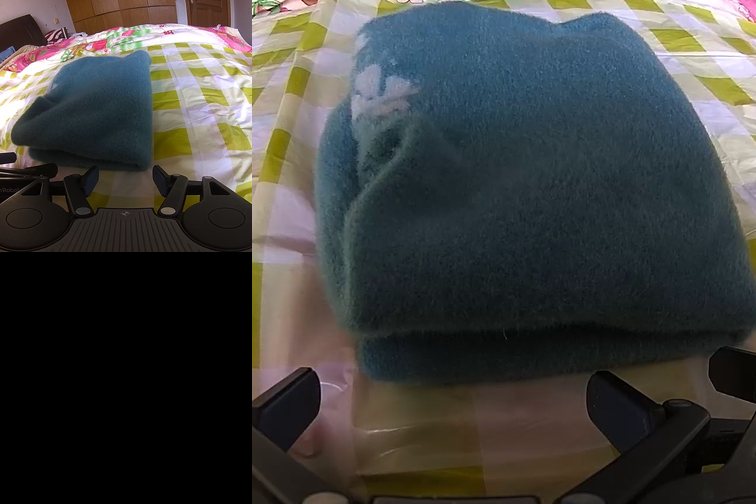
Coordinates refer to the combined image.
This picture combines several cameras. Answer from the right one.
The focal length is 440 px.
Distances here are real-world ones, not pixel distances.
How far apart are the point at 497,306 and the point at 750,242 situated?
214mm

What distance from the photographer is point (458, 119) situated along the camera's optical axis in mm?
201

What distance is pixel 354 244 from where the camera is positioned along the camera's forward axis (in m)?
0.129

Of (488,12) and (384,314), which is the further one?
(488,12)

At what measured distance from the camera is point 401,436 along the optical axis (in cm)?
16.9

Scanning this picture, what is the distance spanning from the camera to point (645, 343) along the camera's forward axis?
0.626ft

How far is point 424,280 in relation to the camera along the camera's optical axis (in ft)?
0.424

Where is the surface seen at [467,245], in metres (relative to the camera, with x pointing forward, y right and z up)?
(0.136, -0.011, 0.002)

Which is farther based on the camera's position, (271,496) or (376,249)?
(376,249)

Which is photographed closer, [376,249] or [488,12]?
[376,249]

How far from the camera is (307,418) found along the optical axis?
12.3cm

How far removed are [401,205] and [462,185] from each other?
0.026 m

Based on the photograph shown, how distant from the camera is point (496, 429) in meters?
0.175

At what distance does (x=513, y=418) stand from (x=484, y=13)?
0.848 ft

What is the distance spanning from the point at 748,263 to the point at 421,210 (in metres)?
0.163

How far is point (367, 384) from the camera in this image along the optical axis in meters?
0.182

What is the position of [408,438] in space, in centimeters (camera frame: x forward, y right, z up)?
(16.9, -3.9, -7.8)

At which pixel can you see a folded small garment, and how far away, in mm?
[531, 194], 154 mm
